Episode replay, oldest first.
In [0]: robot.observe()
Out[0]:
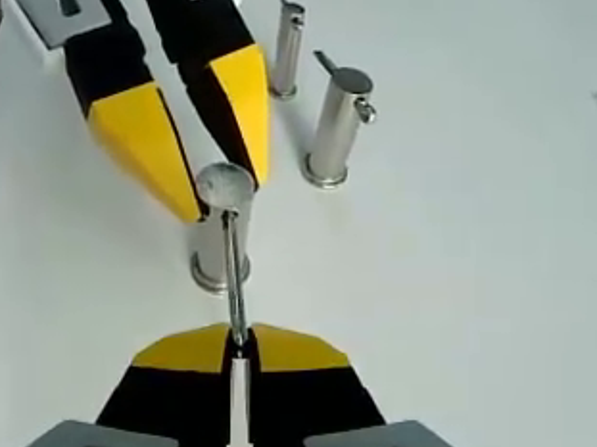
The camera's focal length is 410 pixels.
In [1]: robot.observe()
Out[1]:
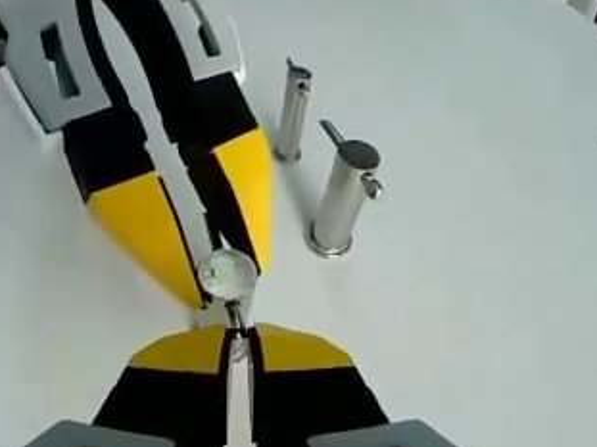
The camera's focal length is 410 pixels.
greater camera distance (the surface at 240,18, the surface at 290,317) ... the surface at 240,18
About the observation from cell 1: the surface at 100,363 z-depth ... 16 centimetres
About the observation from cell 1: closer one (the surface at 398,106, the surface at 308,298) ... the surface at 308,298
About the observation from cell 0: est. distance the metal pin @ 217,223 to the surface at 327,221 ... 8 centimetres
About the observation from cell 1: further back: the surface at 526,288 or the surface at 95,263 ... the surface at 526,288
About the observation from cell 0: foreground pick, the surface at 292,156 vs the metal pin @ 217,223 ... the metal pin @ 217,223
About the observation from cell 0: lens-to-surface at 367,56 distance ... 30 centimetres
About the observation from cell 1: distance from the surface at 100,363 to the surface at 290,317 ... 9 centimetres
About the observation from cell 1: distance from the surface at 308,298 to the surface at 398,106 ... 20 centimetres
